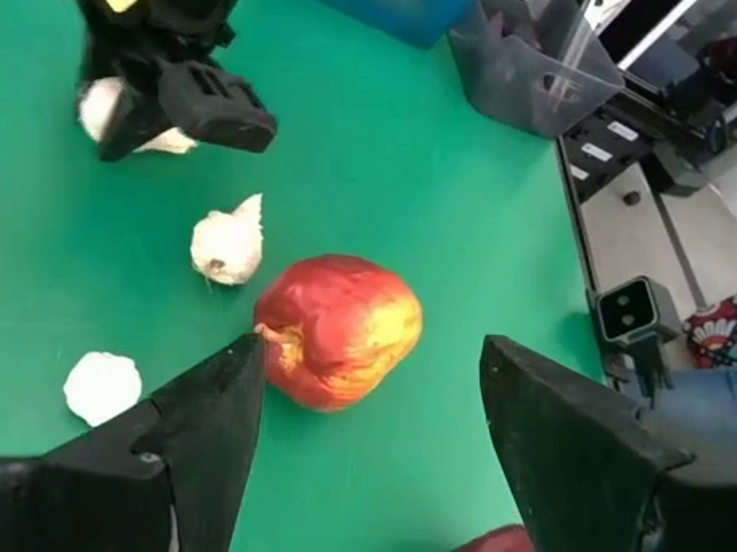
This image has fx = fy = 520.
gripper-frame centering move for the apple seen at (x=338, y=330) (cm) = 0.2 to the right, then 4.9 down
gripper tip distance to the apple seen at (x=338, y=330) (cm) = 12.1
